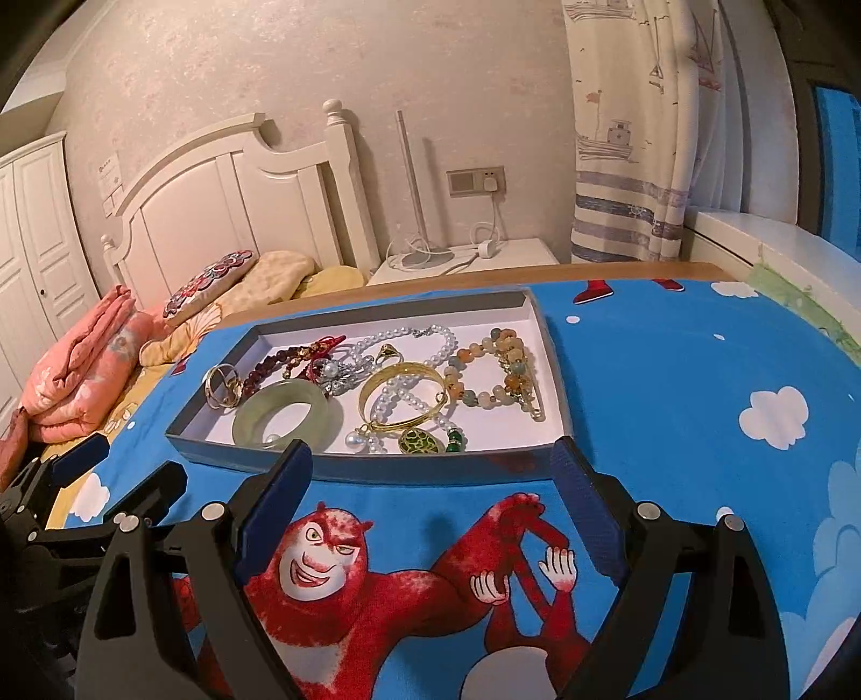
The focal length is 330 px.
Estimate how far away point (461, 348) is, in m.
0.276
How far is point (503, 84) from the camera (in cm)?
72.3
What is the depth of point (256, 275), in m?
0.889
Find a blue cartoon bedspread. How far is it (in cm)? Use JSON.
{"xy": [706, 397], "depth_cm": 17.6}
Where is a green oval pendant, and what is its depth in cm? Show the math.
Position in the image: (414, 441)
Edges: (398, 441), (436, 441)
Apparent size = 436 - 398 = 38 px
True size ≈ 2.3 cm
Depth = focal length * true size / apparent size = 330 * 2.3 / 38 = 20.0 cm
